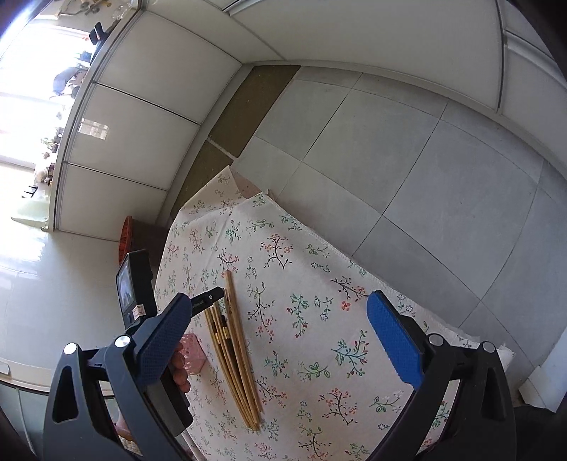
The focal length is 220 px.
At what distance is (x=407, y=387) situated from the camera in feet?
0.485

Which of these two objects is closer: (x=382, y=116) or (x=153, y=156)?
(x=382, y=116)

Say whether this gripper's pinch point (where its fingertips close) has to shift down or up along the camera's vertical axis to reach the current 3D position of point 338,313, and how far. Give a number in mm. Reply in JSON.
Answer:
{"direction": "down", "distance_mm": 47}

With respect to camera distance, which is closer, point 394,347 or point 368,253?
point 394,347

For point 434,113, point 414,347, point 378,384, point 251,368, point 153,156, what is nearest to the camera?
point 414,347

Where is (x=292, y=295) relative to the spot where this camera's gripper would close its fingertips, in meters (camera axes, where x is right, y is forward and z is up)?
(0.015, 0.129, -0.038)

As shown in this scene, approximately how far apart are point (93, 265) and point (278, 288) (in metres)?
1.070

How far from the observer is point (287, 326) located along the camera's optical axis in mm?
256

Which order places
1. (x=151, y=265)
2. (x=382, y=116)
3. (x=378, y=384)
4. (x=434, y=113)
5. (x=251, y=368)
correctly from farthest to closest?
(x=151, y=265) → (x=382, y=116) → (x=434, y=113) → (x=251, y=368) → (x=378, y=384)

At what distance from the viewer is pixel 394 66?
35.1 centimetres

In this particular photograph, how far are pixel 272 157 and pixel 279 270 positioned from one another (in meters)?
0.530

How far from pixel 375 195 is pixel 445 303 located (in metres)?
0.288

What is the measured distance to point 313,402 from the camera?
0.209 meters

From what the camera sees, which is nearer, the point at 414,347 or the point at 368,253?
the point at 414,347

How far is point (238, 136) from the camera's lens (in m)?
0.869

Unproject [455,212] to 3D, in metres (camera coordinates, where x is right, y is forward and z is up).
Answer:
(0.361, 0.339, 0.046)

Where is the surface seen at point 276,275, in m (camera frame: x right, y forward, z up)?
(-0.004, 0.279, -0.053)

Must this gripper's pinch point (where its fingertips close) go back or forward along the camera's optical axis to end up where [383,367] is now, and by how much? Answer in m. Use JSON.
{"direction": "forward", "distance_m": 0.041}

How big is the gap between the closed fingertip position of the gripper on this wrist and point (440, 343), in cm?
9.3

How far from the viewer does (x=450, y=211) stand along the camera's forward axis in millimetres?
347

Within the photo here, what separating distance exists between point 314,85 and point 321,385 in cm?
82.8

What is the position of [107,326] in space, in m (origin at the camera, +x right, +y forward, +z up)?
(-0.701, 0.624, -0.374)

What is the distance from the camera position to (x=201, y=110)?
92.6 cm

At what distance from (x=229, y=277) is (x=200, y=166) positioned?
881mm

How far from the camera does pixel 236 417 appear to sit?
28.4 cm

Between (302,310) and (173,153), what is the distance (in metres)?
1.065

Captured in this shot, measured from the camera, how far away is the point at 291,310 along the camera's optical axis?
0.256 metres
